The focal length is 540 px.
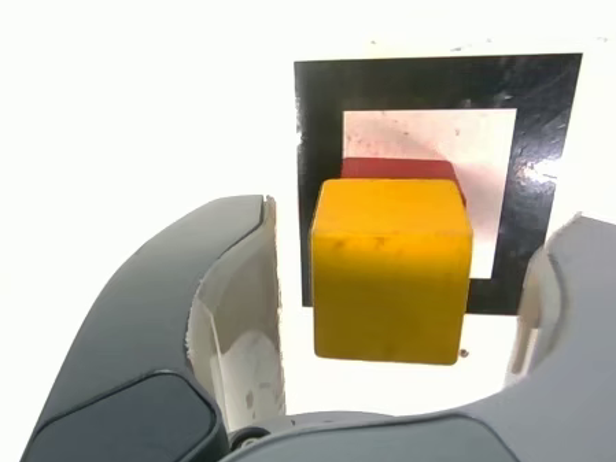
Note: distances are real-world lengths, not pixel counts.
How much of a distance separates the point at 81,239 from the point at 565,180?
205 mm

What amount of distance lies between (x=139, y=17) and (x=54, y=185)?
8.4cm

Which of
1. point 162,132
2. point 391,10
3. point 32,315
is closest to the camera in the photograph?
point 391,10

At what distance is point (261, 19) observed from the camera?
0.192 meters

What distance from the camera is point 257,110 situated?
0.207 meters

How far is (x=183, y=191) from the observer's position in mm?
225

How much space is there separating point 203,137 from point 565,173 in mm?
138

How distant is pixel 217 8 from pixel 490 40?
0.313 ft

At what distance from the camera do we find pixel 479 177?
0.688 ft

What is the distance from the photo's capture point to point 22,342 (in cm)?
27.3

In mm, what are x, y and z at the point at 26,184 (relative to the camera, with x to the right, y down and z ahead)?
(-125, -21, 231)

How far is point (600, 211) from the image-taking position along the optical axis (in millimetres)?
211

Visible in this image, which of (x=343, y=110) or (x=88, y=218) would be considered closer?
(x=343, y=110)

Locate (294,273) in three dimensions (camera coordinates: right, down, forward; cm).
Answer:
(-0.6, 1.9, 23.7)

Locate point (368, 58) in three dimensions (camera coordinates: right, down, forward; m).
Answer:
(0.021, -0.061, 0.195)

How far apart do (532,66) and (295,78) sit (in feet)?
0.270

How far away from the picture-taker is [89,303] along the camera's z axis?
25.6 centimetres

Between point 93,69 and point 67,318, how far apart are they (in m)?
0.128

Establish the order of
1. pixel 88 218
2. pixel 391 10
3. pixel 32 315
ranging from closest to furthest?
1. pixel 391 10
2. pixel 88 218
3. pixel 32 315

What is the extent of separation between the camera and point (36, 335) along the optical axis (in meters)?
0.270

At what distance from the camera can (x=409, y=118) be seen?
20.2 cm

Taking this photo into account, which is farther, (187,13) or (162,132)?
(162,132)
